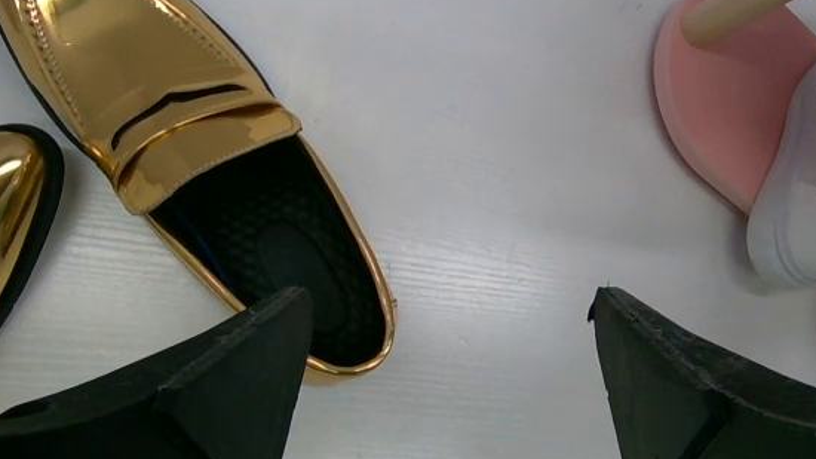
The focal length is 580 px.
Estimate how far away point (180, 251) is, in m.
0.24
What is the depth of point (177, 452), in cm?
8.4
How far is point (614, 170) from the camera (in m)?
0.43
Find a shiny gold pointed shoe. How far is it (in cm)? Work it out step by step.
Pixel: (125, 63)
Endpoints: (111, 183), (253, 67)
Size in pixels = √((253 - 111)² + (183 - 67)²) = 183 px
Actual size ≈ 8.9 cm
Distance from the camera = focal length × actual size / size in pixels = 580 × 8.9 / 183 = 28.2 cm
